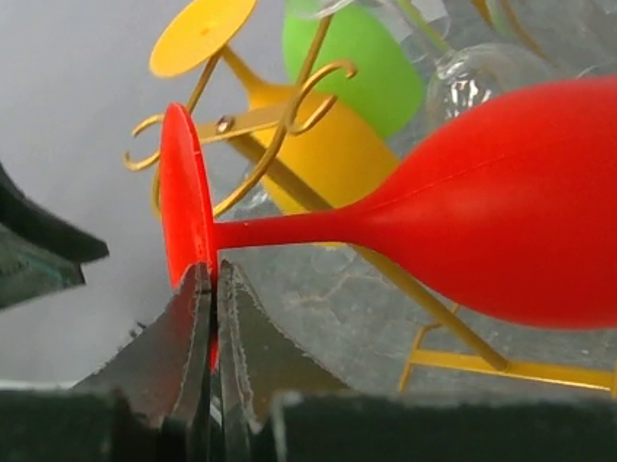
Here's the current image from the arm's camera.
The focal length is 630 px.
Depth-wise, of the surface at (336, 353) and the surface at (444, 245), the nearer is the surface at (444, 245).
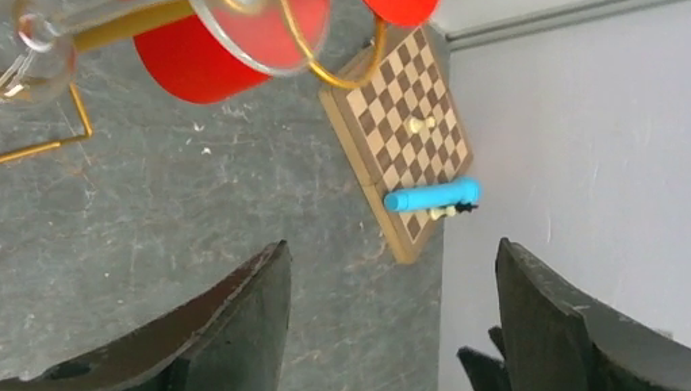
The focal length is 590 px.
Depth-wise, of the surface at (180, 115) and the surface at (14, 268), the nearer is the surface at (14, 268).
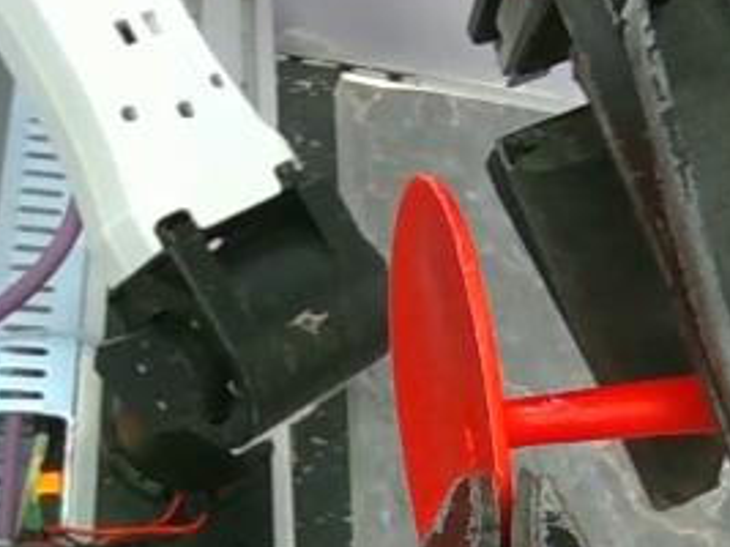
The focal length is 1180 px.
Depth-wise, of the surface at (690, 321) and the surface at (168, 365), the nearer is the surface at (690, 321).
